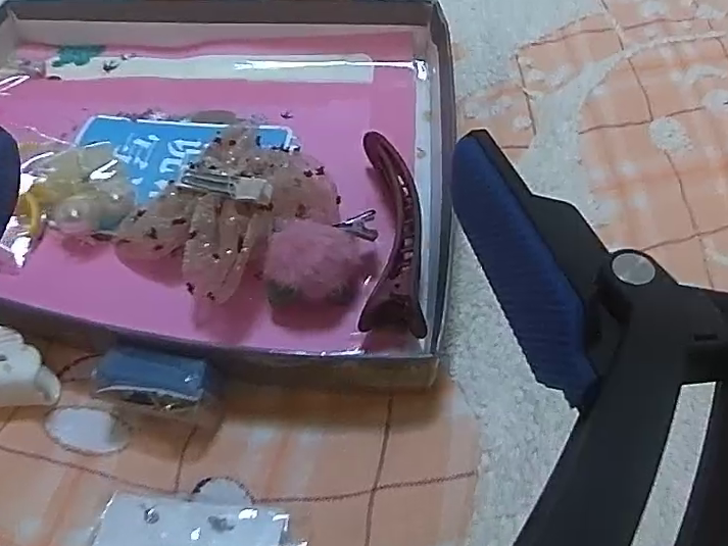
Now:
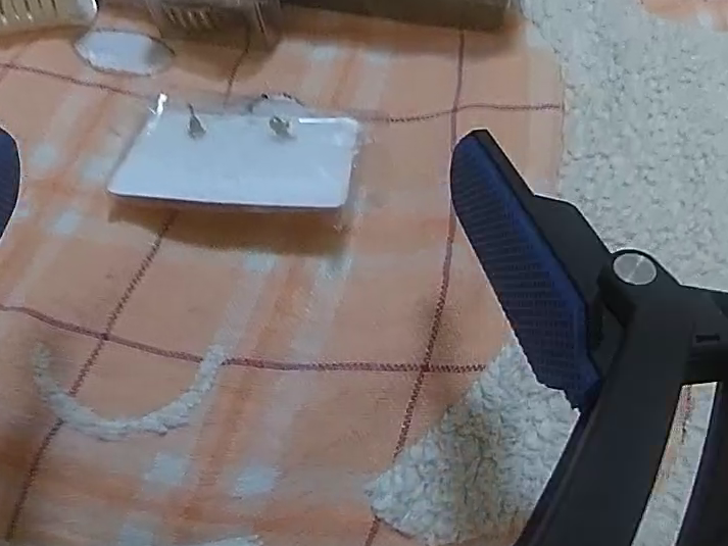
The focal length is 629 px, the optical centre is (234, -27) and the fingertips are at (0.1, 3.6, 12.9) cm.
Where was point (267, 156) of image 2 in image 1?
out of view
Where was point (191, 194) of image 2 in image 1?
out of view
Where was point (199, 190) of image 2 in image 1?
out of view
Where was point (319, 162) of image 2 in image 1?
out of view
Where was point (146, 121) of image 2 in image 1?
[105, 512]
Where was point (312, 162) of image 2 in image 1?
out of view
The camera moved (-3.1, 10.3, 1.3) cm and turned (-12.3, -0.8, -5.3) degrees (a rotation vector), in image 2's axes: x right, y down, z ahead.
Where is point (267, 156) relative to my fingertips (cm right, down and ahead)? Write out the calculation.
Same point in image 1: out of view, so can't triangulate
Estimated depth ~ 16.5 cm
Right of the camera ~ 0.9 cm
Down from the camera ~ 5.0 cm
Offset = (right, down, depth) - fingertips = (0.9, 5.0, 16.5) - (0.1, 3.6, 12.9) = (0.8, 1.4, 3.6) cm
Would closing now pinch that exact spot? no
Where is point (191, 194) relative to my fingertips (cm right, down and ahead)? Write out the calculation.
Same point in image 1: out of view, so can't triangulate
Estimated depth ~ 15.4 cm
Right of the camera ~ -1.1 cm
Down from the camera ~ 5.7 cm
Offset = (right, down, depth) - fingertips = (-1.1, 5.7, 15.4) - (0.1, 3.6, 12.9) = (-1.2, 2.1, 2.5) cm
Would closing now pinch that exact spot? no
